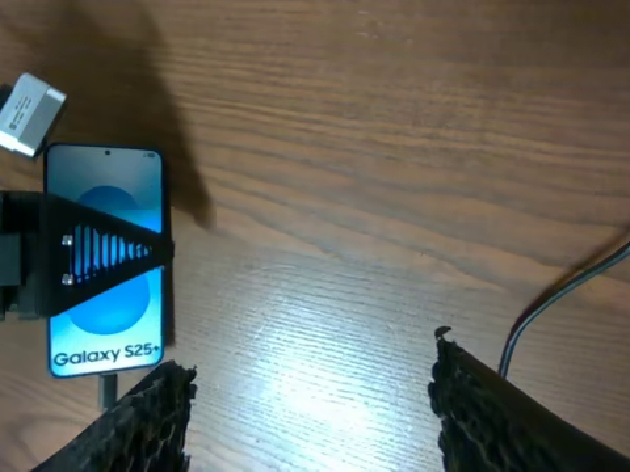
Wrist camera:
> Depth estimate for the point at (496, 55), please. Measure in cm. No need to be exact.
About 24 cm from the camera.
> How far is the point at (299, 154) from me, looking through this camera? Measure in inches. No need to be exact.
I'd estimate 11 in.
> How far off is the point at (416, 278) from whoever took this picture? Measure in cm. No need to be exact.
Somewhere near 27 cm.
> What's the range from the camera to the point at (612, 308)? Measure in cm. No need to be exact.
It's 24 cm away.
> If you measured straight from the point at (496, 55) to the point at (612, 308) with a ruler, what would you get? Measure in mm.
Best guess: 156 mm.
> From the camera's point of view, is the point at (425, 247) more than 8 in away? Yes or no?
yes
